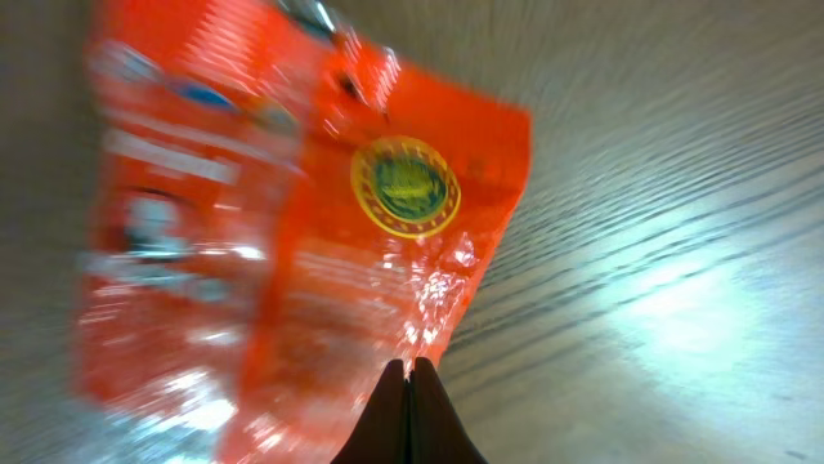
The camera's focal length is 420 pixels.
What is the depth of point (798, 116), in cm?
15.4
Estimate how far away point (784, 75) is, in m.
0.150
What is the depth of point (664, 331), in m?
0.165
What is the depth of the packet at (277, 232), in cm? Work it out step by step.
Actual size ≈ 12.8 cm
Edges: (94, 225), (497, 241)
Size in the image = √((497 - 94)² + (241 - 225)²) = 403 px
Depth = focal length · actual size / size in the image = 420 · 12.8 / 403 = 13.3 cm
